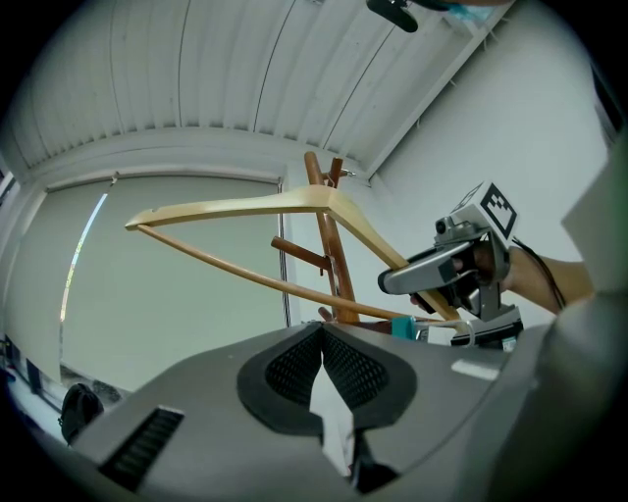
Question: how far away is pixel (366, 163) from the camera in this shot
Give it in centimetres. Just the number.
Answer: 149.6

Question: Depth estimate for the stand seen at (330, 246), please. Give it in centimetres. Just the number.
Answer: 23.3

Question: Give me the depth of pixel (381, 147). Give it in centimetres. Just the number.
Answer: 128.5

Question: What depth does the camera see pixel (367, 241) at, in centimetres? Just the number.
Answer: 15.7

Question: Between pixel (357, 157) and pixel (306, 205), which is further from where the shot was taken?
Answer: pixel (357, 157)

Question: Looking at this photo, what's the depth of pixel (444, 311), in centimetres? Just the number.
Answer: 14.1

